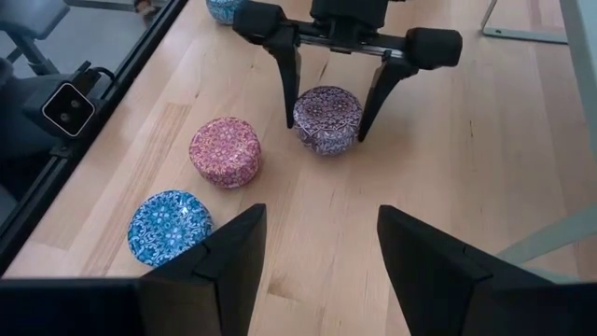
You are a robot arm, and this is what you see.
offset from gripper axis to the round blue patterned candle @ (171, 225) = 10.9 centimetres left; 7.1 centimetres down
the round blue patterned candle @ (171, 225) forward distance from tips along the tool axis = 10.8 centimetres
